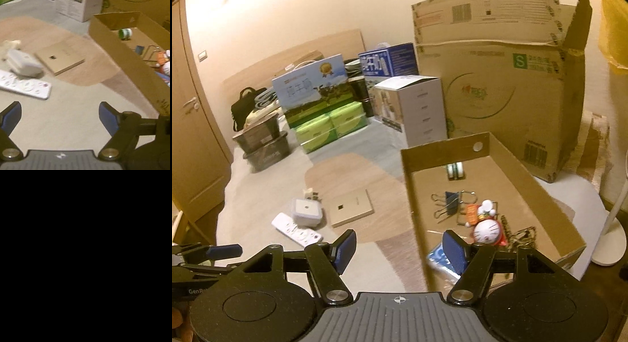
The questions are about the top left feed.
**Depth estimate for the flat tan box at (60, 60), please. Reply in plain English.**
The camera is 37.6 centimetres from the flat tan box at (60, 60).

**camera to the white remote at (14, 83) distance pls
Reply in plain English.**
The camera is 30.1 centimetres from the white remote at (14, 83).

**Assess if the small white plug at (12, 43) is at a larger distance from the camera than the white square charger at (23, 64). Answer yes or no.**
Yes

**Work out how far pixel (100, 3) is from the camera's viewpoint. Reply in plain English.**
Maybe 56.9 centimetres.

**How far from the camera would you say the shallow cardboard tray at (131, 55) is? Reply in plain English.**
The depth is 36.0 centimetres.

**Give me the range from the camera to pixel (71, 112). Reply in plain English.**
It's 30.1 centimetres away.

